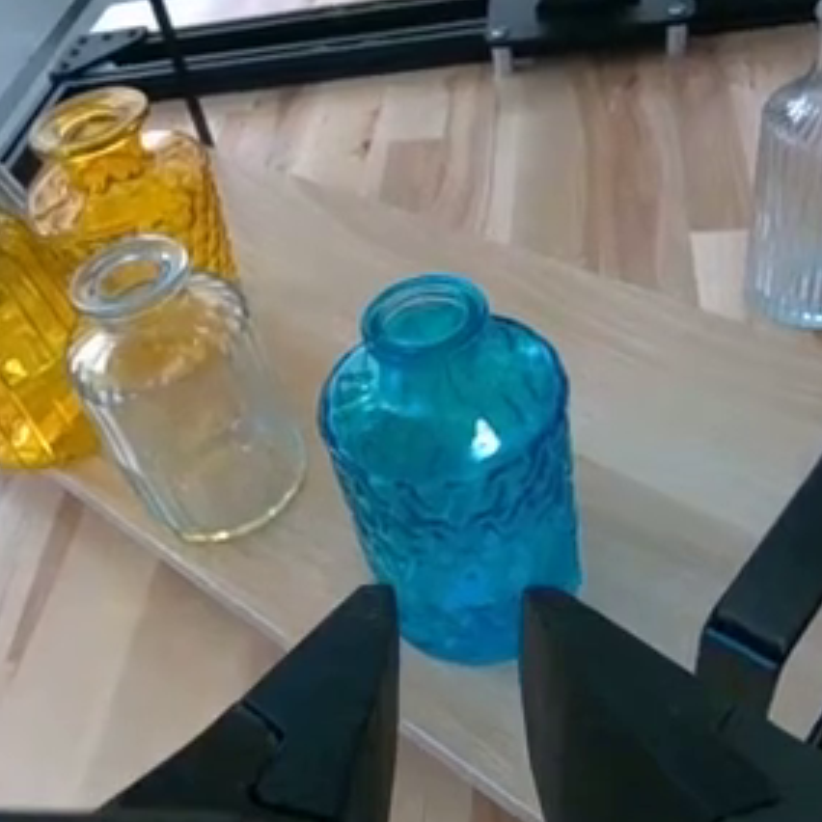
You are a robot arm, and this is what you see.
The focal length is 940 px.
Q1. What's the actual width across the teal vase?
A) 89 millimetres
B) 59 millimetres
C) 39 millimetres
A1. B)

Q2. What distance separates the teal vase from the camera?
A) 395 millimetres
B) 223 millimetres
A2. B)

